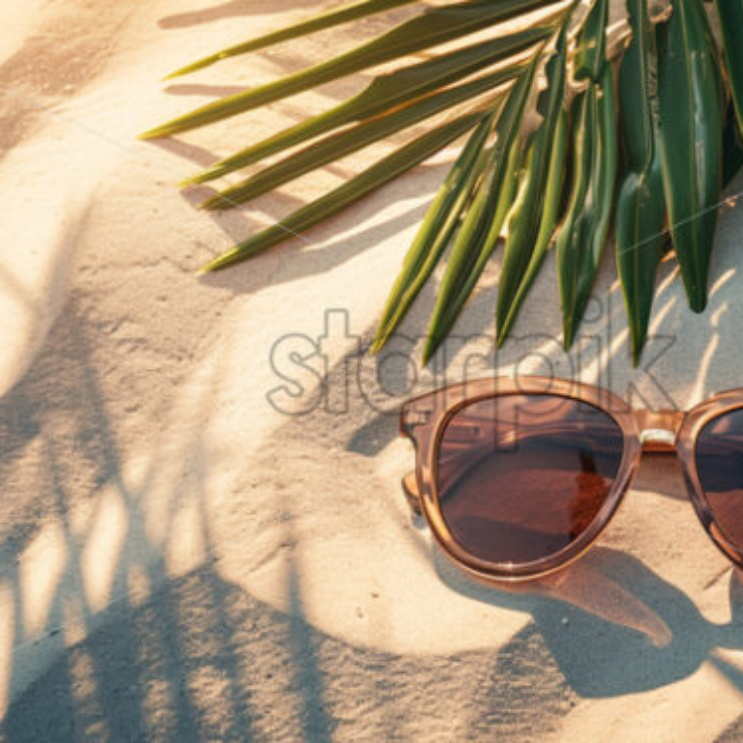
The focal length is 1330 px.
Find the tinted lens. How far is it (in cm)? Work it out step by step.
Position in the image: (525, 473)
Edge pixels: (442, 515), (620, 428)
Size in pixels = √((620 - 442)² + (515 - 428)²) = 198 px
Physical size ≈ 5.5 cm
Distance = focal length × physical size / size in pixels = 1330 × 5.5 / 198 = 36.9 cm
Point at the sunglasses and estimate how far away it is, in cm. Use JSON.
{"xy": [726, 447], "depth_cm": 36.9}
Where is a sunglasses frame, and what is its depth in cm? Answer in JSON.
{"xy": [658, 440], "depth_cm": 37.1}
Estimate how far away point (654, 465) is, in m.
0.381
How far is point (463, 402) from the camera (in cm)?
37.0
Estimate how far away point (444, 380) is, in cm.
38.0
